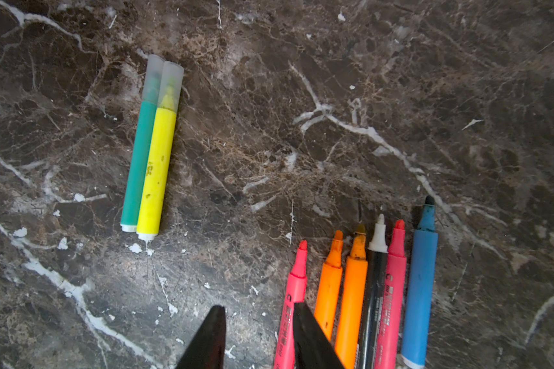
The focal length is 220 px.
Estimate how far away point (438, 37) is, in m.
0.182
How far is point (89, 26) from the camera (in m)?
0.190
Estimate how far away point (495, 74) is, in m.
0.180
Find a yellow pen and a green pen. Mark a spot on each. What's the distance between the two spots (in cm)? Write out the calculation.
Yellow pen: at (156, 167), depth ≈ 17.1 cm
Green pen: at (136, 161), depth ≈ 17.3 cm
Offset in the image plane ≈ 1.7 cm
Depth offset = 17.3 - 17.1 = 0.2 cm
Total distance = sqrt(offset in the image plane^2 + depth offset^2) = sqrt(1.7^2 + 0.2^2) = 1.7 cm
